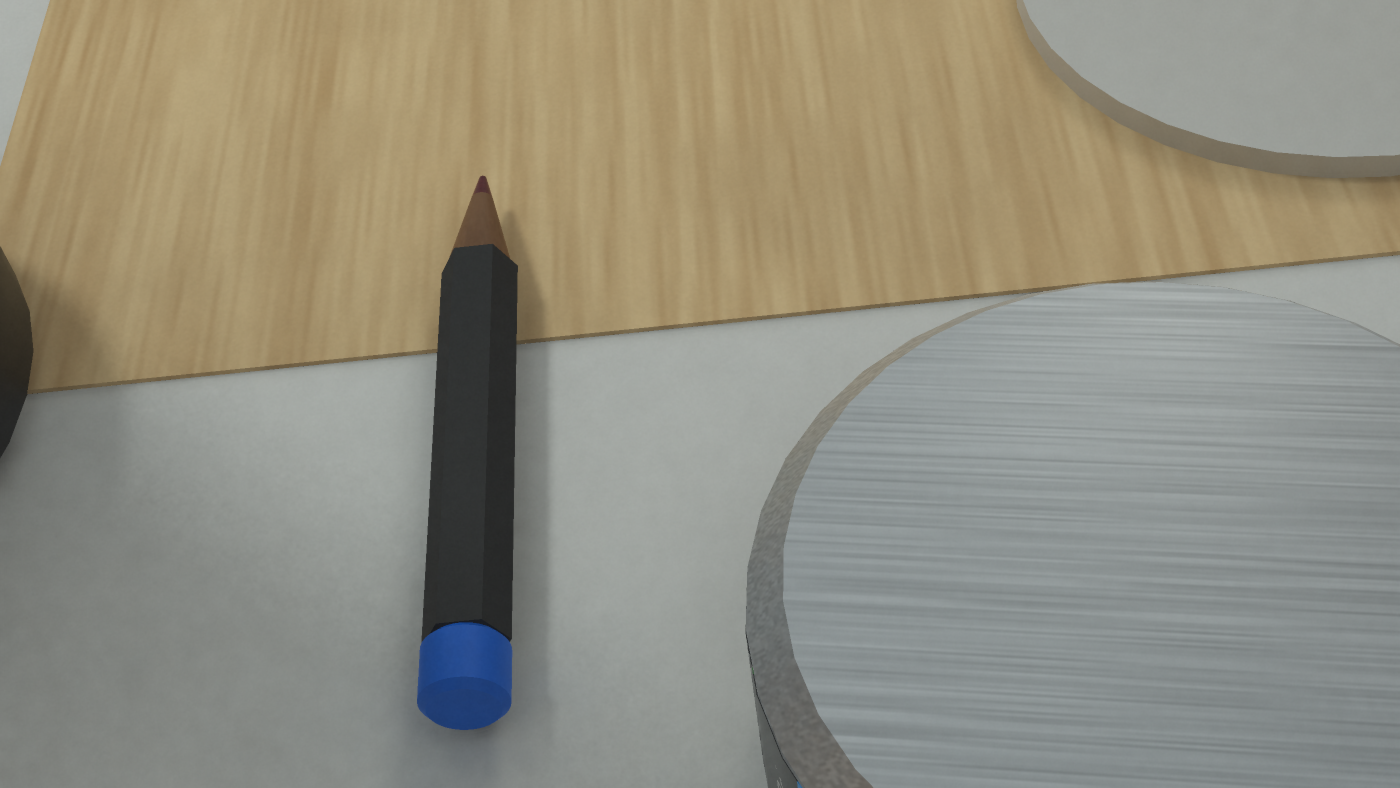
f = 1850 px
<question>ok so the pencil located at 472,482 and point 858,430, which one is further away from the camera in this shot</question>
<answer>pencil located at 472,482</answer>
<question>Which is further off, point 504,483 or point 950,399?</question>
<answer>point 504,483</answer>
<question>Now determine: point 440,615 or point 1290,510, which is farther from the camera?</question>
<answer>point 440,615</answer>
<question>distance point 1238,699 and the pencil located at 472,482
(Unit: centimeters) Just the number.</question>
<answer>9.8</answer>
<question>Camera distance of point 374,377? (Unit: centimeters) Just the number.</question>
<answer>25.5</answer>
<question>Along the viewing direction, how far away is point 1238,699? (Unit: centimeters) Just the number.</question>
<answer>17.0</answer>
